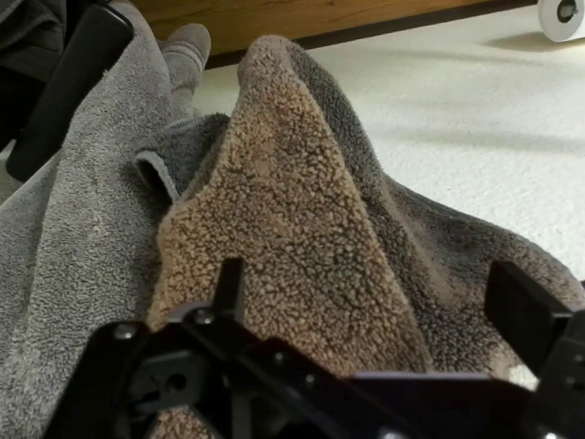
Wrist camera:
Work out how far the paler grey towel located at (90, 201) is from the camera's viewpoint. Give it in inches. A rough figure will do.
11 inches

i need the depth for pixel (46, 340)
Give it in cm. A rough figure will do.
22 centimeters

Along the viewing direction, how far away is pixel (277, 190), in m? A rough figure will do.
0.20 meters

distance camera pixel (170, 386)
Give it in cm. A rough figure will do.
11 centimeters

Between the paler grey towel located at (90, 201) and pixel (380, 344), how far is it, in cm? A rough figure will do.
21 centimeters

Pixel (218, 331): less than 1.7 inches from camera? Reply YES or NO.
NO

